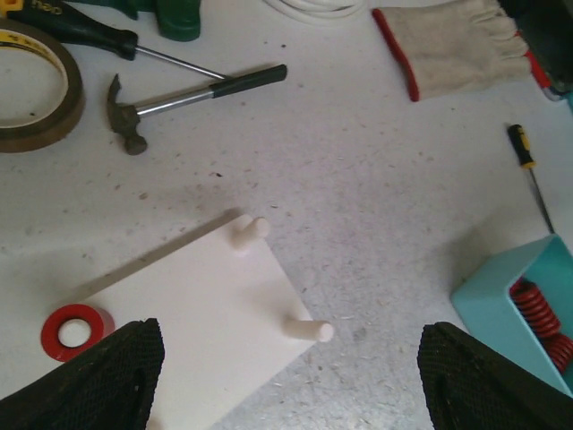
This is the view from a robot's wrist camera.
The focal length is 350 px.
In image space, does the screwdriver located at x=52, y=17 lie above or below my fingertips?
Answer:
The screwdriver located at x=52, y=17 appears above the fingertips in the photo.
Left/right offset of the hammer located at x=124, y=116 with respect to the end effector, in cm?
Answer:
Just about 13.5 centimeters to the left.
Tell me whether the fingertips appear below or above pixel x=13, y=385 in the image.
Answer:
In the image, the fingertips are above pixel x=13, y=385.
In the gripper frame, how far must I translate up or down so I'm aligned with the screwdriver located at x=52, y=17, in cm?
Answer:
It's 9.7 centimeters up in the gripper's frame.
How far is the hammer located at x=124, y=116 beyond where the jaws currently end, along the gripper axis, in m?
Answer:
0.207 meters along the approach axis.
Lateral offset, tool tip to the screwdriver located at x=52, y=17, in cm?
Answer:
18.5 centimeters to the left, more or less.
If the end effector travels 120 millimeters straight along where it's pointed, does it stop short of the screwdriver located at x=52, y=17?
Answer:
yes
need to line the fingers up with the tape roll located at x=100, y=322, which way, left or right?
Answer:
Easy: left.
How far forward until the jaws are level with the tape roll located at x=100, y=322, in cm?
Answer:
Close to 7.3 centimeters.
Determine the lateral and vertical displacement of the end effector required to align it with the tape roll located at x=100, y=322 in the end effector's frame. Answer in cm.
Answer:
Move the gripper 10.6 centimeters to the left and 6.0 centimeters down.
